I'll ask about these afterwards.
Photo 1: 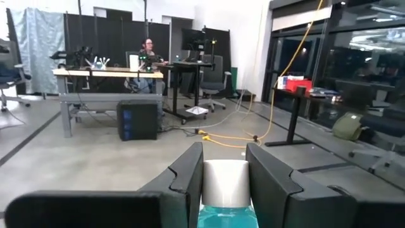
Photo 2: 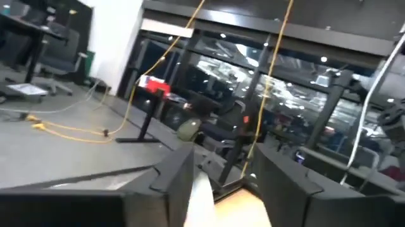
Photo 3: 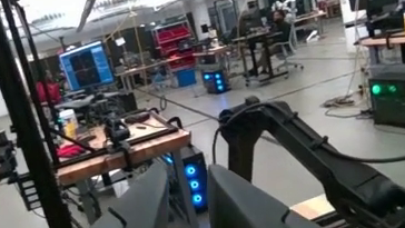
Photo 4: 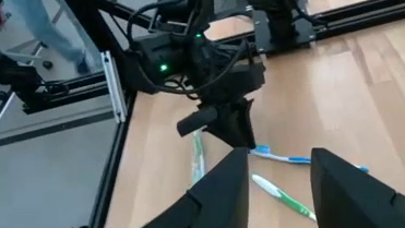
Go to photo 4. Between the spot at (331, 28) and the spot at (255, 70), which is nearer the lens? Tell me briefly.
the spot at (255, 70)
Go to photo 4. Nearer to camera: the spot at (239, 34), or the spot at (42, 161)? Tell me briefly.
I'd say the spot at (239, 34).
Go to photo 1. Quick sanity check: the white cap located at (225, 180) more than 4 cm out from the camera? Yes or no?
yes
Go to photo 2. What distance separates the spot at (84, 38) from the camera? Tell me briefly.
The camera is 435 cm from the spot at (84, 38).
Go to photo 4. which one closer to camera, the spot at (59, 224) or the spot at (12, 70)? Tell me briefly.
The spot at (12, 70).
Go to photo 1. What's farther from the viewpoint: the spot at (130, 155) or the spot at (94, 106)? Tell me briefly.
That would be the spot at (94, 106).
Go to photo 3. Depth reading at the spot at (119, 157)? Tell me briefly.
Roughly 195 cm from the viewpoint.
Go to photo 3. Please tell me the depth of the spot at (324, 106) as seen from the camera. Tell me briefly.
Maybe 479 cm.
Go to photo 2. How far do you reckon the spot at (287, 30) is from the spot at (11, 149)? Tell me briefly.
About 356 cm, straight-line.
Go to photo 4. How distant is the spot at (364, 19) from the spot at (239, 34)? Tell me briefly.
Around 27 cm.
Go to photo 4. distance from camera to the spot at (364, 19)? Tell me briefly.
Somewhere near 69 cm.
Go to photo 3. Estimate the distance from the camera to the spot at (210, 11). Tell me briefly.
Maybe 625 cm.
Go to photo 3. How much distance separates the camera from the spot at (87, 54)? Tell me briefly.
The depth is 332 cm.
